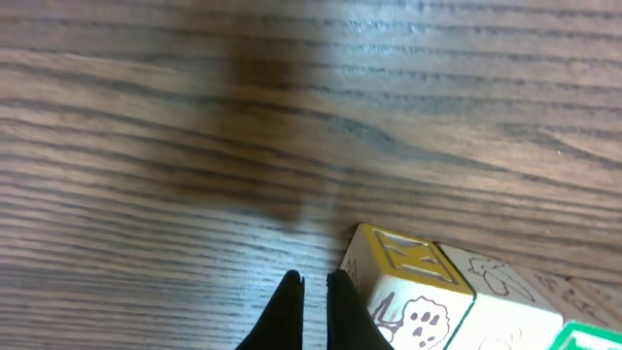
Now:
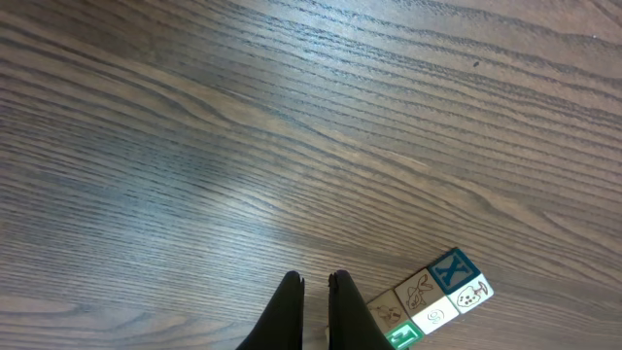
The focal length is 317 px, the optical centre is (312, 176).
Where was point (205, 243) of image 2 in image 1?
out of view
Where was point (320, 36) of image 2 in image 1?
out of view
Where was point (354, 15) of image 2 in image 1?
out of view
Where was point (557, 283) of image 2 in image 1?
out of view
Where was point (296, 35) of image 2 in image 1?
out of view
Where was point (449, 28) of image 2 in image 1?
out of view
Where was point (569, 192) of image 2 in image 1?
[604, 69]
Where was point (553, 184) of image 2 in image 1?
[546, 57]
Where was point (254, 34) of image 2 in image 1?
out of view
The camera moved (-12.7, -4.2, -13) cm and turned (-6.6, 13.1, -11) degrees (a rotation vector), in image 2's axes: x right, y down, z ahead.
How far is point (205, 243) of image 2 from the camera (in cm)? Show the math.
Same point in image 1: out of view, so can't triangulate
Depth ≈ 19.9 cm
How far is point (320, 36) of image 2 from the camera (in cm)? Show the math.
Same point in image 1: out of view, so can't triangulate
Depth ≈ 15.8 cm
